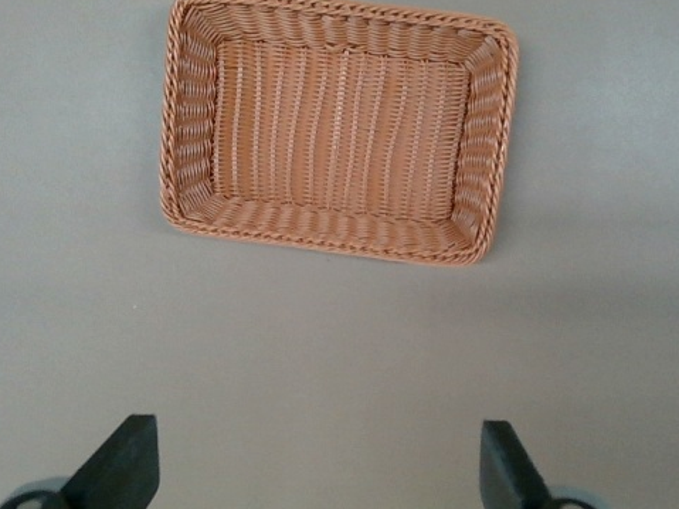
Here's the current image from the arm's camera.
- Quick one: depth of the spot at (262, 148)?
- 24.1 inches
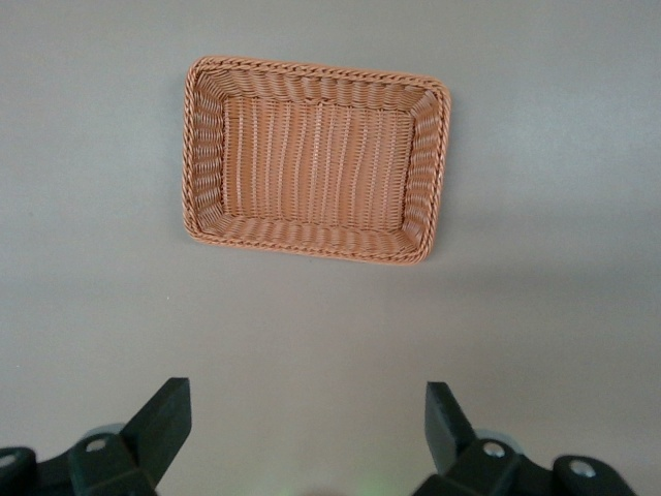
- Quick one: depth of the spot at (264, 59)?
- 20.0 inches
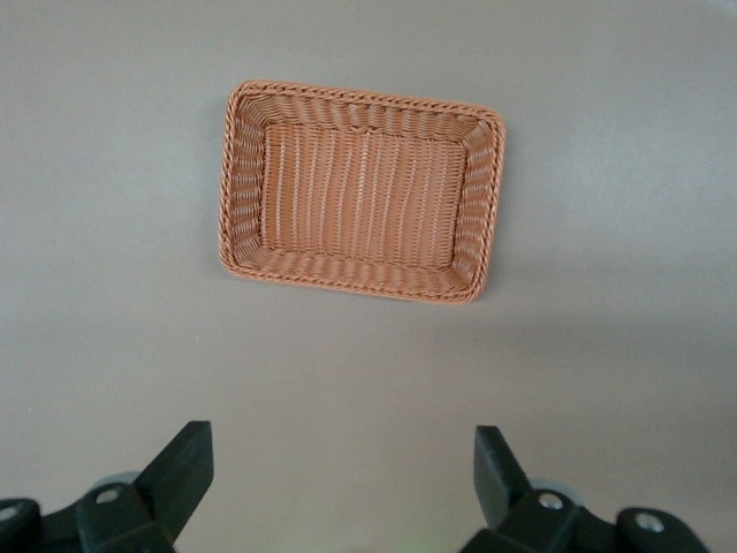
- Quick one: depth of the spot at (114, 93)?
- 24.0 inches
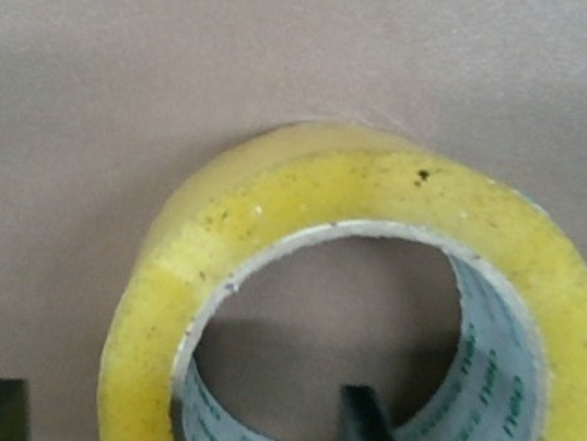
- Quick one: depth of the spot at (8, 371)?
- 7.5 inches
